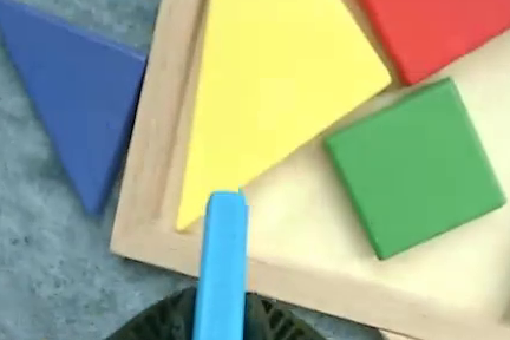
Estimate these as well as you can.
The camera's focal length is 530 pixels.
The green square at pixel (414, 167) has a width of 1.4 in.
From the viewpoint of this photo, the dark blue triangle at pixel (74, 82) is 5.5 in away.
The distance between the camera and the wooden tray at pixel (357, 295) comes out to 5.6 in.
